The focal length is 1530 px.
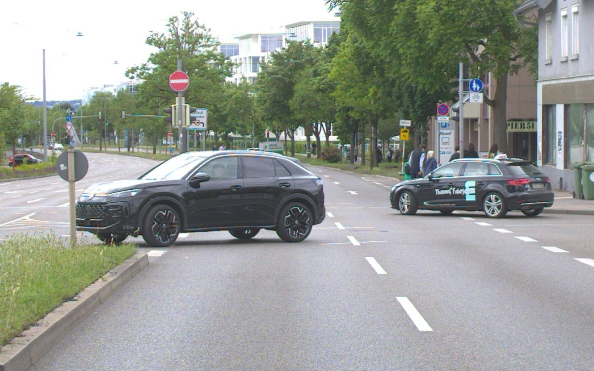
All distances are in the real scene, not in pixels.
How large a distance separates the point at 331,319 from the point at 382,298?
90.6 inches

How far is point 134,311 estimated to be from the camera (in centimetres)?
1460

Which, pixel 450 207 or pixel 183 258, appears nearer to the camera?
pixel 183 258

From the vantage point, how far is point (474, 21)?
191 ft

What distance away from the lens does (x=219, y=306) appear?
15.1m

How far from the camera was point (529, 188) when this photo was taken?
35840 mm

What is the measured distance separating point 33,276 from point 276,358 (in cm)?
409

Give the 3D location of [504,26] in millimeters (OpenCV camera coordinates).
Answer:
(8259, -6287, 60703)

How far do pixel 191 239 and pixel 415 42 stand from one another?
3695 centimetres

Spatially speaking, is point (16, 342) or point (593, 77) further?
point (593, 77)

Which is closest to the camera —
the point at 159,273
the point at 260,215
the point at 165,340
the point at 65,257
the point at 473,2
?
the point at 165,340

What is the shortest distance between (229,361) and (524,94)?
64.3 m

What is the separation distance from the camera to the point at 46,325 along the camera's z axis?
11.9 m

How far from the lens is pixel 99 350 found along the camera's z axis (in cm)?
1173

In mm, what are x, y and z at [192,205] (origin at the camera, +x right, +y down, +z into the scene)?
(-1697, 315, 24835)

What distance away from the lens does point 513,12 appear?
5781cm

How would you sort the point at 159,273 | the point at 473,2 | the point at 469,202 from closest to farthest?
the point at 159,273
the point at 469,202
the point at 473,2

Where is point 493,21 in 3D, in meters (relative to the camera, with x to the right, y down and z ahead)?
(7.48, -6.20, 58.07)

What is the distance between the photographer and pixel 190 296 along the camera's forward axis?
15.9m

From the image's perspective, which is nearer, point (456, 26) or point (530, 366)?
point (530, 366)

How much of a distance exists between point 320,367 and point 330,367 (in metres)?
0.08

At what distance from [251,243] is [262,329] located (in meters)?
12.3

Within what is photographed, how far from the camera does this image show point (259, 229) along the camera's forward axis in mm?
25595
